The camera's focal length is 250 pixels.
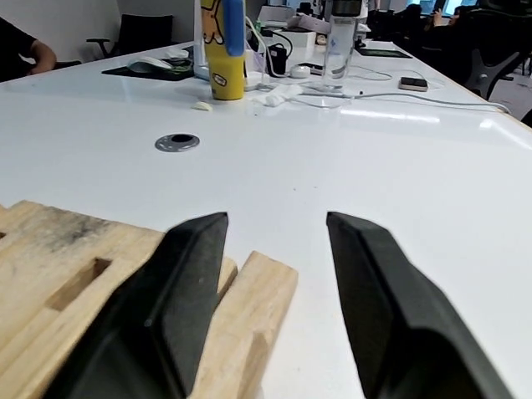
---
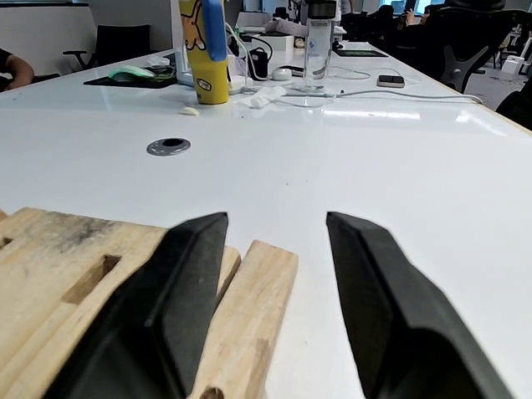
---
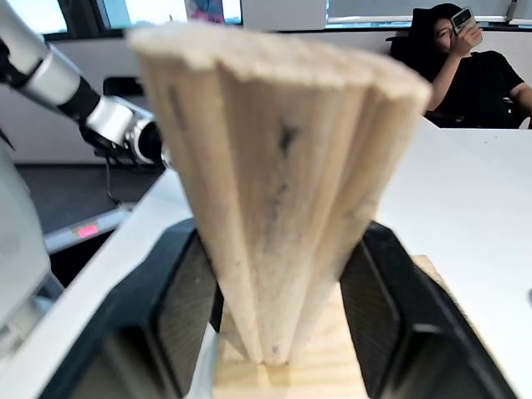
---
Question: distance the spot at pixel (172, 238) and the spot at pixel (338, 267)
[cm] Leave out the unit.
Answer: 4.8

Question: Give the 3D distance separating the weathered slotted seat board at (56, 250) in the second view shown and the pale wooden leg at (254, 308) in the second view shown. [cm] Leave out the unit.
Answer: 13.8

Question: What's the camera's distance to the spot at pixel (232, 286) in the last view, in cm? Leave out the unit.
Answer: 8.1

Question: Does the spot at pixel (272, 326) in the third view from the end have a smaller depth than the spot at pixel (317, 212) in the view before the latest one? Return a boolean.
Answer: True

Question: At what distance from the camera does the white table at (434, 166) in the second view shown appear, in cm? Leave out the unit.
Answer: 32.3

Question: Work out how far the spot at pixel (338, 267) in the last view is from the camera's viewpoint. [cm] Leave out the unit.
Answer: 7.5

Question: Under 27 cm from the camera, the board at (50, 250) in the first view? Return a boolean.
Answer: True

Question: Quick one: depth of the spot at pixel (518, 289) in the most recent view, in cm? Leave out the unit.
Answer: 28.1

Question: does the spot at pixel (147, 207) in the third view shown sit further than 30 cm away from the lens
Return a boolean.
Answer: True

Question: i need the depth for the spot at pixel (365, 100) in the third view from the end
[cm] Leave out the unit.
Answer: 57.9

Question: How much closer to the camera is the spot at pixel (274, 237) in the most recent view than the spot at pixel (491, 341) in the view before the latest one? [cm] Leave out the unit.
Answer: 7.8

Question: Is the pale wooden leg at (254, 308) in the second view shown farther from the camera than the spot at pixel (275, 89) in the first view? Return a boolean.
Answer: False

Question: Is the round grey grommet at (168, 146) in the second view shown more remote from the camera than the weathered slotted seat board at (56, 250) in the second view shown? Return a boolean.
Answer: True

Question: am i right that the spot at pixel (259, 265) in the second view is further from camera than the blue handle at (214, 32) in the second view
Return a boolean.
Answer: False

